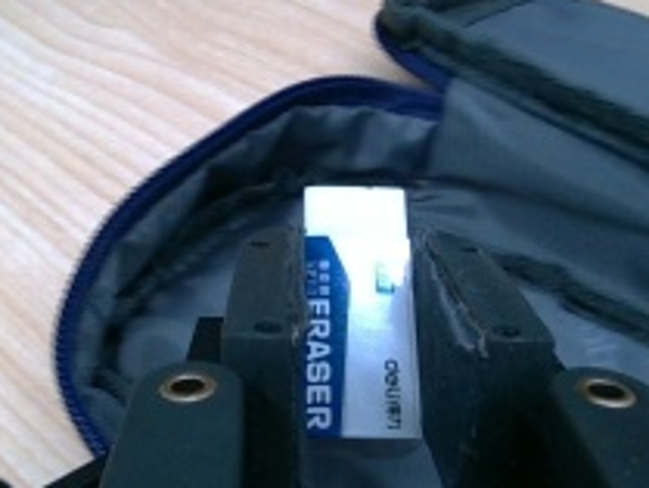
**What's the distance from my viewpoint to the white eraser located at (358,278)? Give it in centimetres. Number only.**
9.7

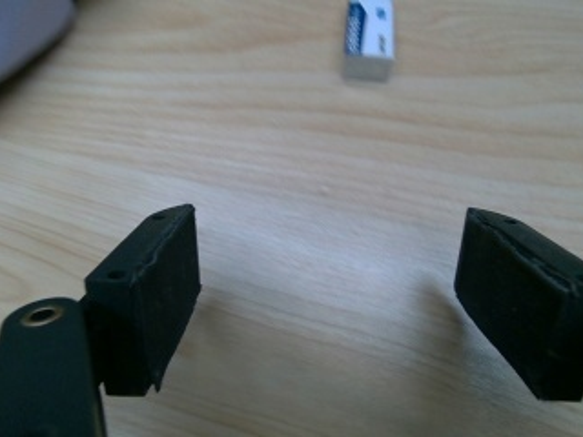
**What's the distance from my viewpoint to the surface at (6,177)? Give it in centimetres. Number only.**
13.1

